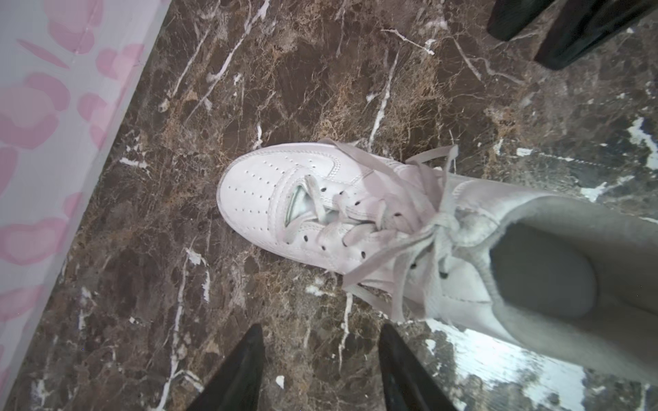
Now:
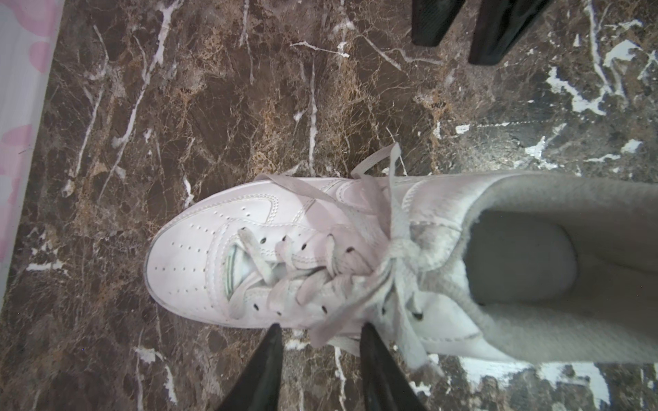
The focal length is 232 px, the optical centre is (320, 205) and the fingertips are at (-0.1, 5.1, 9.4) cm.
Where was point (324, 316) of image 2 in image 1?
[361, 260]
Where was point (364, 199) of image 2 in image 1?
[418, 181]
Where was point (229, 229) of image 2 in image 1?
[297, 172]
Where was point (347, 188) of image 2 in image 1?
[403, 169]
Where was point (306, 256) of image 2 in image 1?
[358, 210]
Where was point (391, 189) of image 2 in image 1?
[446, 178]
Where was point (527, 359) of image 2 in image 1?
[521, 340]
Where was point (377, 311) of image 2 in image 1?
[408, 264]
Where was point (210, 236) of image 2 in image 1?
[280, 174]
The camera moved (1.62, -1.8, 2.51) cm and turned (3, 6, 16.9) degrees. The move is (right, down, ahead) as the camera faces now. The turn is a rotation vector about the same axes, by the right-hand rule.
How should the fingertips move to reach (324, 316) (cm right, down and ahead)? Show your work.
Same point in image 1: (361, 260)
Lens distortion: small
Corrected for the turn = (361, 260) rotated by (-3, -6, -16.9) degrees = (353, 261)
Disparity in y = 261 − 316 = -55 px
Pixels from centre = 261 − 205 = 56 px
Depth = (focal length × move down − pixels from centre × move ahead) / disparity = (232 × (-1.8) − 56 × 2.51) / (-55) = (-417.6 − 140.56) / (-55) = -558.16 / (-55) = 10.1 cm
Right of the camera ≈ 0.2 cm
Down from the camera ≈ 4.6 cm
Offset = (right, down, depth) − fingertips = (0.2, 4.6, 10.1) − (-0.1, 5.1, 9.4) = (0.3, -0.5, 0.7) cm
Between the fingers? maybe
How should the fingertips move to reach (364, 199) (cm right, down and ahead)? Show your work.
Same point in image 1: (418, 181)
Lens distortion: small
Corrected for the turn = (418, 181) rotated by (-3, -6, -16.9) degrees = (381, 171)
Disparity in y = 171 − 199 = -28 px
Pixels from centre = 171 − 205 = -34 px
Depth = (focal length × move down − pixels from centre × move ahead) / disparity = (232 × (-1.8) − (-34) × 2.51) / (-28) = (-417.6 − (-85.34)) / (-28) = -332.26 / (-28) = 11.9 cm
Right of the camera = (x − centre x) × depth / focal length = (364 − 320) × 11.9 / 232 = 2.3 cm
Down from the camera = (y − centre y) × depth / focal length = (199 − 205) × 11.9 / 232 = -0.3 cm
Offset = (right, down, depth) − fingertips = (2.3, -0.3, 11.9) − (-0.1, 5.1, 9.4) = (2.4, -5.4, 2.5) cm
Between the fingers? no
